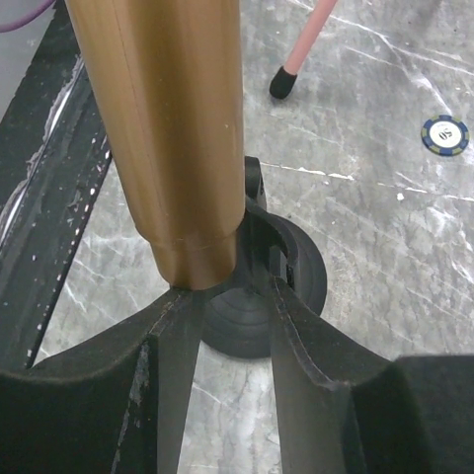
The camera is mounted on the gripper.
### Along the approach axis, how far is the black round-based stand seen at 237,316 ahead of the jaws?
7.4 centimetres

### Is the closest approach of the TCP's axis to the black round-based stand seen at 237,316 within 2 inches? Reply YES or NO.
NO

